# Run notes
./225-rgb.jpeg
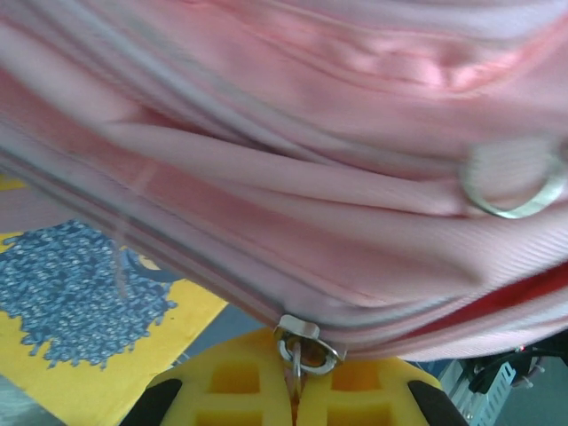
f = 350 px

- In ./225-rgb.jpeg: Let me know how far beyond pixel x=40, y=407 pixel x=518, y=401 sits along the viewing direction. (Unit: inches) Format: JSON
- {"value_in": 10.1}
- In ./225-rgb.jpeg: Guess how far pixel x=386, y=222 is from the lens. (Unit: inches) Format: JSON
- {"value_in": 2.7}
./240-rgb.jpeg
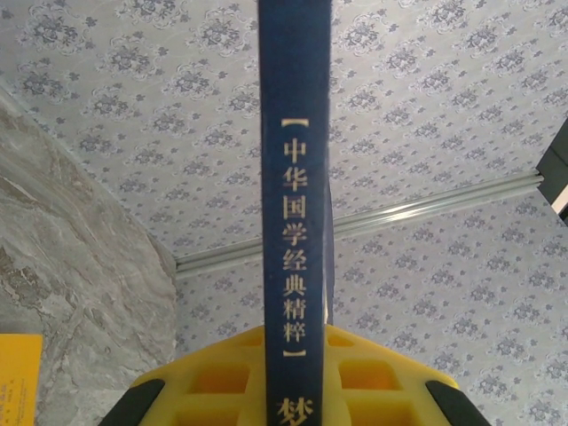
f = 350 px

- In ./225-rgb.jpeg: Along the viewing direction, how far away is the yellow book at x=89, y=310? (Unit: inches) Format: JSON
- {"value_in": 7.6}
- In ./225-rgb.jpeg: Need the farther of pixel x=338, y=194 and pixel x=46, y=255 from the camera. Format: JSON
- {"value": "pixel x=46, y=255"}
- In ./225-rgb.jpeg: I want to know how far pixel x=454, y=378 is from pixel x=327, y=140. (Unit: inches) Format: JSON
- {"value_in": 16.2}
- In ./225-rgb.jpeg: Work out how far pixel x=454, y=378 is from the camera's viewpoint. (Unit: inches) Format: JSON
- {"value_in": 15.1}
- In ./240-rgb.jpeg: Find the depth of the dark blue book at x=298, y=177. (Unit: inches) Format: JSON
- {"value_in": 2.1}
